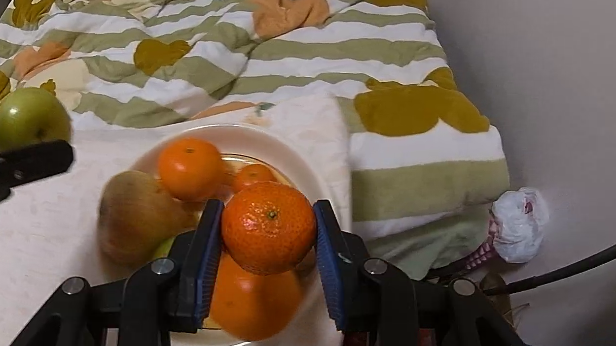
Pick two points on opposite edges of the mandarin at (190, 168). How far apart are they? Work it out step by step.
Real span ~ 5.5 cm
Edges: (183, 138), (199, 200)
Span in pixels = sqrt((199 - 183)**2 + (200 - 138)**2) = 64 px
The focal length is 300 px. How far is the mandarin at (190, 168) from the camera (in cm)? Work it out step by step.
Depth = focal length * real span / span in pixels = 300 * 5.5 / 64 = 25.8 cm
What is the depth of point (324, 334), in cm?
17.8
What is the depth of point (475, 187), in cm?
35.7
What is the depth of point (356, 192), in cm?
40.7
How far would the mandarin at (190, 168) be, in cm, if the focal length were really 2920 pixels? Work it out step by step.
Depth = focal length * real span / span in pixels = 2920 * 5.5 / 64 = 250.9 cm
